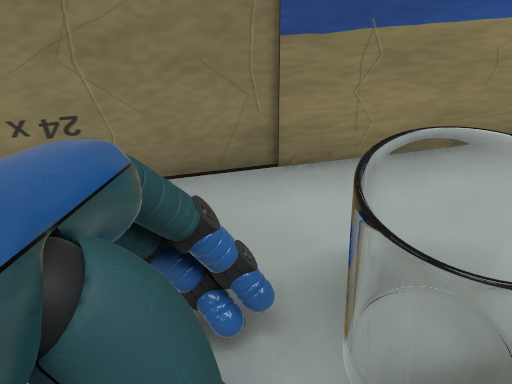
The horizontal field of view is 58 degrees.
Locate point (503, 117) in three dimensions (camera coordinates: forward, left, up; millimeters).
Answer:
(326, -173, 52)

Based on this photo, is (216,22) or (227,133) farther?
(227,133)

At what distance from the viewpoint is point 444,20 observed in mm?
275

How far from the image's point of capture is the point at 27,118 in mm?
270

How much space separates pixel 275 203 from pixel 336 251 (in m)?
0.053

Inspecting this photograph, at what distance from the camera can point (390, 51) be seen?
28.1cm

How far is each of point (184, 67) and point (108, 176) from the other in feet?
0.559

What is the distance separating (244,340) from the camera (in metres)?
0.208

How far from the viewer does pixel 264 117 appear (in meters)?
0.297

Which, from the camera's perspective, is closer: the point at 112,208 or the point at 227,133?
the point at 112,208

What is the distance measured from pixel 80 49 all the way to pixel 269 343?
0.182 meters

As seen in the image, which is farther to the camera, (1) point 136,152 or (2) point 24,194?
(1) point 136,152

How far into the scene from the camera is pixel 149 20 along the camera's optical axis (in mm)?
249

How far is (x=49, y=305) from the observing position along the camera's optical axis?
0.077 metres

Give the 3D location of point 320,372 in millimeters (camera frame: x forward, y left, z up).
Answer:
(195, -27, -76)

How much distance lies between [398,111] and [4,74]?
0.238m

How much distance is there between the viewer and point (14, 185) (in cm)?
8.3

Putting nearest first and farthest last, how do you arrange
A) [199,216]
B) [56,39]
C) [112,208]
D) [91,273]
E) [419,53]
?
[91,273]
[112,208]
[199,216]
[56,39]
[419,53]

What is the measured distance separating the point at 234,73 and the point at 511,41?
0.175 meters

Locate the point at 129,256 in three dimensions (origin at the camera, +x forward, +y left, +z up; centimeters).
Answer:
(9.0, 2.4, -1.2)

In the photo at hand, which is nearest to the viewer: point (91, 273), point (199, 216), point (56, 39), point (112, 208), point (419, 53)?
point (91, 273)

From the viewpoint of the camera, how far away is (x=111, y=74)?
0.864 feet

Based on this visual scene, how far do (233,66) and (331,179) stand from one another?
0.316ft
